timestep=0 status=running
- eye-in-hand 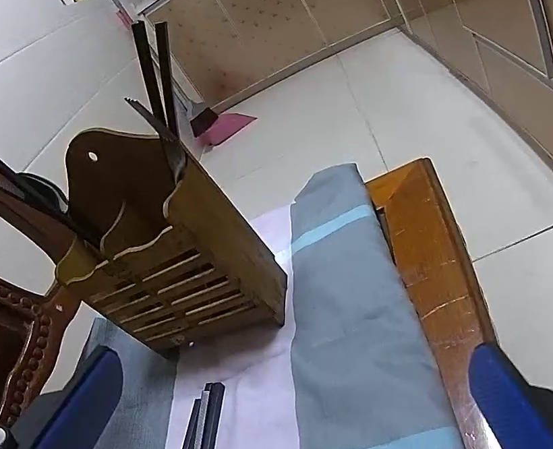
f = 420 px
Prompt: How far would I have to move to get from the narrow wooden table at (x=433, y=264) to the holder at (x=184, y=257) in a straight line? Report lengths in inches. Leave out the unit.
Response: 7.1

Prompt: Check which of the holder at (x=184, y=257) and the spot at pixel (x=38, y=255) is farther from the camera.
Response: spot at pixel (x=38, y=255)

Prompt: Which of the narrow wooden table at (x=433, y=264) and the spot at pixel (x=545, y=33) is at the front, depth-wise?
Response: narrow wooden table at (x=433, y=264)

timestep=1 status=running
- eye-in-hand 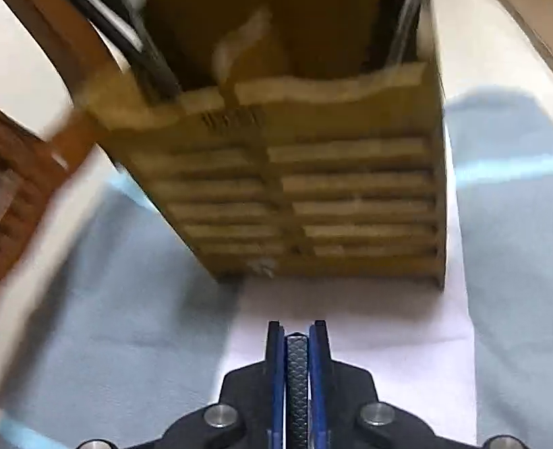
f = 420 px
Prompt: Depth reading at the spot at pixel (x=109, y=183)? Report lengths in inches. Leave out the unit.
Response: 12.2

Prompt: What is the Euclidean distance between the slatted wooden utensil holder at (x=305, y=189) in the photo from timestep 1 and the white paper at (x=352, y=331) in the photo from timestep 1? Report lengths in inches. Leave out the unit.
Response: 3.1

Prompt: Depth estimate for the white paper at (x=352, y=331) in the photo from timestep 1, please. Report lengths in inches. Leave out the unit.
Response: 7.9

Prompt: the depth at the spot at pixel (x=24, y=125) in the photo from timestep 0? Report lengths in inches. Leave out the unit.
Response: 39.0

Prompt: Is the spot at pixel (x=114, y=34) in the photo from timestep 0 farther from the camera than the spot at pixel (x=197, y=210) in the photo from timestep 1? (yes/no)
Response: yes

